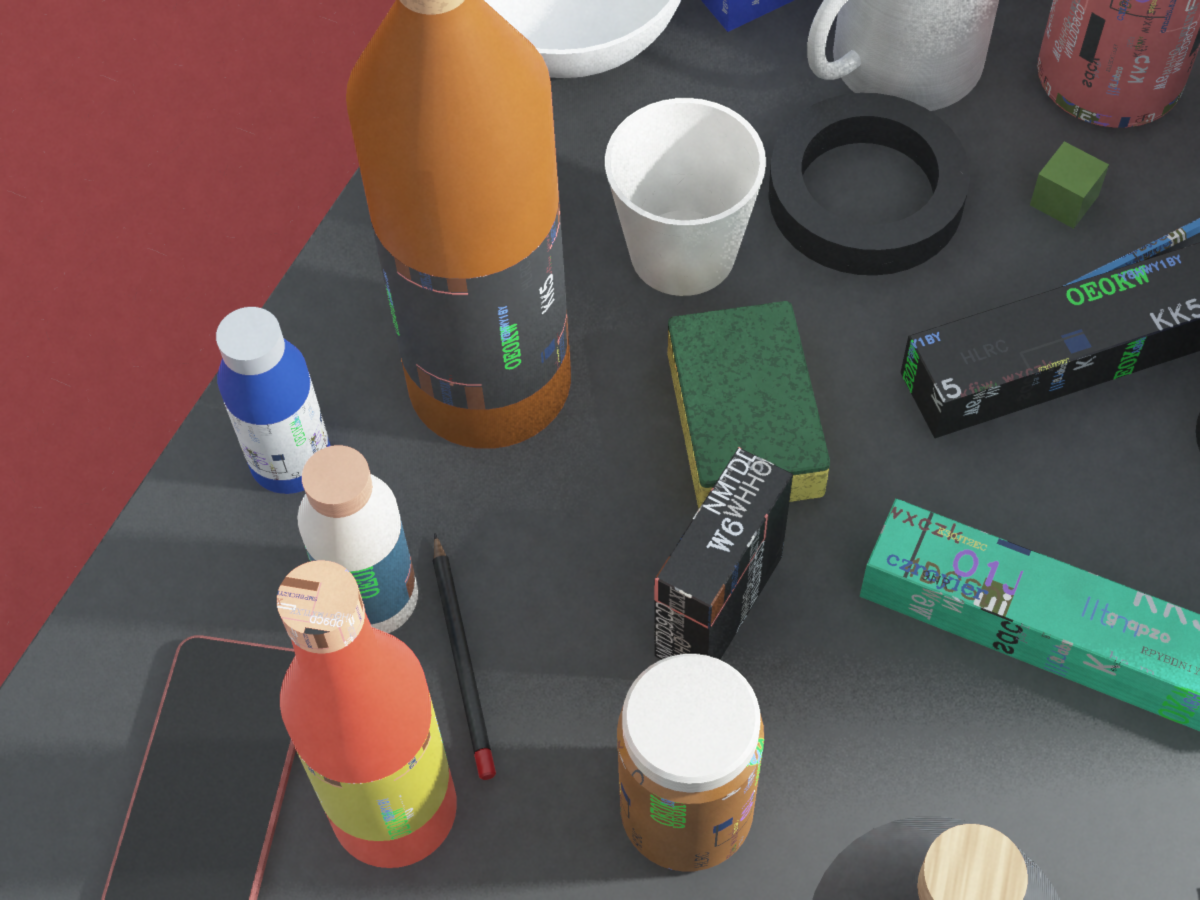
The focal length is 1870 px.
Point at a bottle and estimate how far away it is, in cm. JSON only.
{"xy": [358, 533], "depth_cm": 84.6}
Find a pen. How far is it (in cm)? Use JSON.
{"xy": [463, 663], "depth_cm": 91.1}
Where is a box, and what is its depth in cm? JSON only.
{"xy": [722, 559], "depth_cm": 84.7}
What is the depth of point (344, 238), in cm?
105.1
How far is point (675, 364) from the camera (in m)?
0.97
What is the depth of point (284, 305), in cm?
102.9
